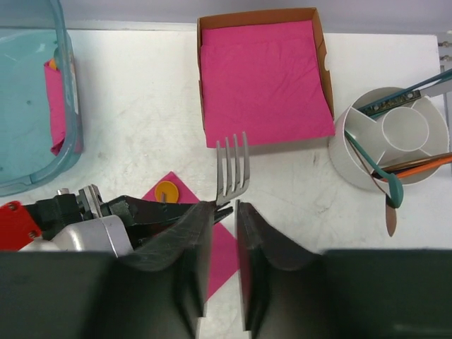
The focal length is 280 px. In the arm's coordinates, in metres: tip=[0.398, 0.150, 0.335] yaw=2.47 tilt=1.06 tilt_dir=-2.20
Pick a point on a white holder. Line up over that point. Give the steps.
White holder: at (412, 132)
Going straight down, the gripper lands at: (229, 211)
Offset right in the picture ≈ 0.250 m
Offset up in the picture ≈ 0.114 m
Picture right, in the arm's axes = (cos(yaw), sin(yaw)) = (cos(2.47), sin(2.47)) = (-0.783, 0.622)
Picture up, in the arm's axes = (-sin(yaw), cos(yaw)) = (-0.622, -0.783)
Move = offset right × picture right + offset up × picture up = 0.250 × (-0.783, 0.622) + 0.114 × (-0.622, -0.783) = (-0.267, 0.066) m
New position = tip + move = (0.398, 0.150) + (-0.267, 0.066) = (0.131, 0.216) m
Distance to move = √((-0.267)² + 0.066²) = 0.275 m
Lined up to begin with (within 0.02 m)? 0.275 ≥ 0.02, so no
